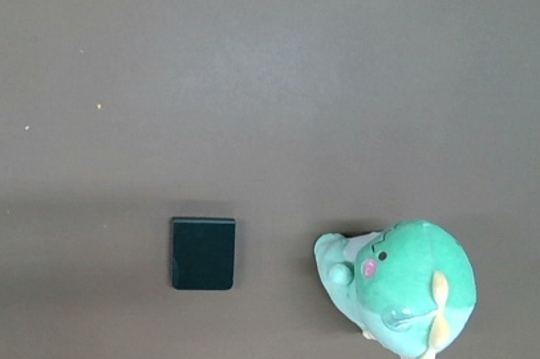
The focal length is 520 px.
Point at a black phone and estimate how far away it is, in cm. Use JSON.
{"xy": [203, 253], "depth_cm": 59.1}
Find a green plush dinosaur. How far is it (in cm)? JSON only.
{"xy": [405, 288], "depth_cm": 43.6}
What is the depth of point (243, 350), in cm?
62.3
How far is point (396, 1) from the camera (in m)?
0.553
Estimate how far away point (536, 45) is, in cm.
56.6
